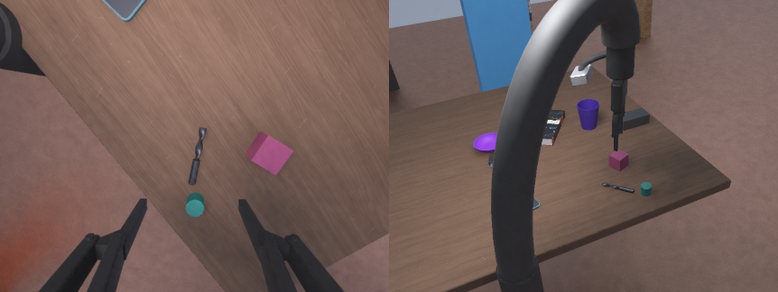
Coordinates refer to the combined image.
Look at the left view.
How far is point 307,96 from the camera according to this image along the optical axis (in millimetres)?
295

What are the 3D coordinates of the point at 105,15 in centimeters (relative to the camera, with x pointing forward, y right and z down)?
(28.3, -12.1, -17.8)

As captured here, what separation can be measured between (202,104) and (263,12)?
0.144m

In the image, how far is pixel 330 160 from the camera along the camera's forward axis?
31.2 cm

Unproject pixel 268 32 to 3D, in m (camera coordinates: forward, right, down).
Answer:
(0.280, 0.100, -0.153)

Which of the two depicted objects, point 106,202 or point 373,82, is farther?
point 106,202

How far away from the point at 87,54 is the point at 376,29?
15.46 inches

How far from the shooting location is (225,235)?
0.344m

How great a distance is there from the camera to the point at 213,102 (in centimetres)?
30.1

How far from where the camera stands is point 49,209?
1.182 meters

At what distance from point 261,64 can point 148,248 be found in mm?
1221

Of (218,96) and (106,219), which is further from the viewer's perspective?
(106,219)

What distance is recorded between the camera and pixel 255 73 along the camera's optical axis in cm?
29.1

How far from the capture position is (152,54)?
0.291m

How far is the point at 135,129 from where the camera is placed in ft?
1.029

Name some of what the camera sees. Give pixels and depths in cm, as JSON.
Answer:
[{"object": "cylinder", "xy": [194, 205], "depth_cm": 30.7}, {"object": "block", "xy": [268, 153], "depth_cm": 27.3}]

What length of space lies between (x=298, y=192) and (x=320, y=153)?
67 millimetres
